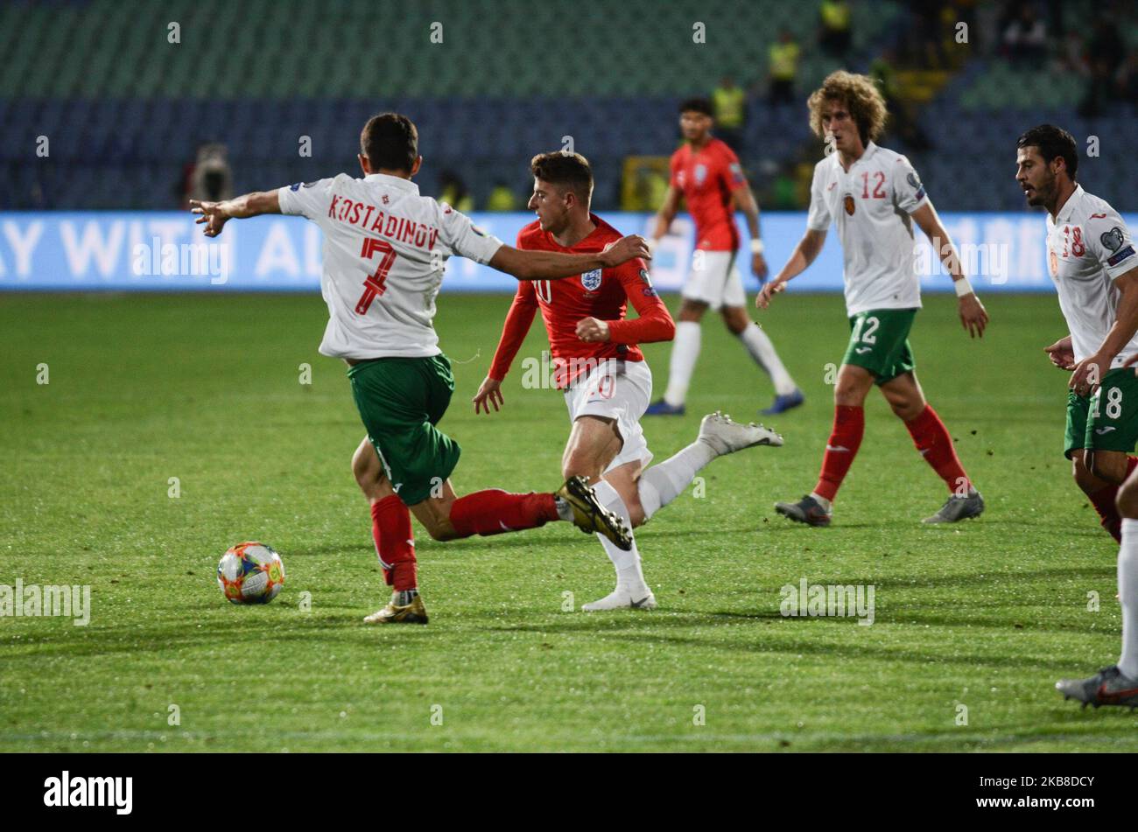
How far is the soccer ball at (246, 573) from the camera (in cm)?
607.4
